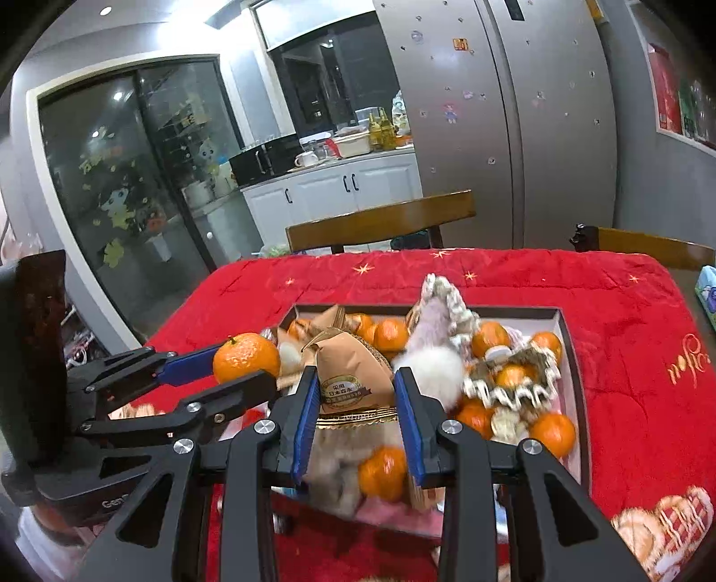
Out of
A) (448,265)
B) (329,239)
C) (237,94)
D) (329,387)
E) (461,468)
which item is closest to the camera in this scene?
(461,468)

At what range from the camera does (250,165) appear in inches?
65.41

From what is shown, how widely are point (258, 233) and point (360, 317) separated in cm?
221.5

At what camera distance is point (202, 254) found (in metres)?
1.716

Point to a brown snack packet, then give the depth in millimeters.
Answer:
[351, 378], 117 millimeters

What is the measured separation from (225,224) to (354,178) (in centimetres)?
109.1

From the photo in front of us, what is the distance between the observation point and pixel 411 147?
134.1 cm

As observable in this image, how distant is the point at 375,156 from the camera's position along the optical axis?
1422mm

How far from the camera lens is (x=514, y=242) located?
1.059 metres

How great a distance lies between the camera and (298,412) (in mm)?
87

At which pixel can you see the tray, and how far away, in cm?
(571, 340), 19.2 cm

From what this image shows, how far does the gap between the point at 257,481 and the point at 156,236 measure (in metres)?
1.871

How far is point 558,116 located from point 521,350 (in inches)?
42.01

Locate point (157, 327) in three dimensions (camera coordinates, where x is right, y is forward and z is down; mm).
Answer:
(-1261, 1417, 149)

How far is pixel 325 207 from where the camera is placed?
1736 millimetres

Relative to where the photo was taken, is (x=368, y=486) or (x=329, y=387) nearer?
(x=329, y=387)

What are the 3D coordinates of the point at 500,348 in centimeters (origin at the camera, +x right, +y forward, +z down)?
(11.5, 19.8, 3.5)

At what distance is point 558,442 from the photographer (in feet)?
0.450

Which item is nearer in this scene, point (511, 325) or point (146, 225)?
point (511, 325)
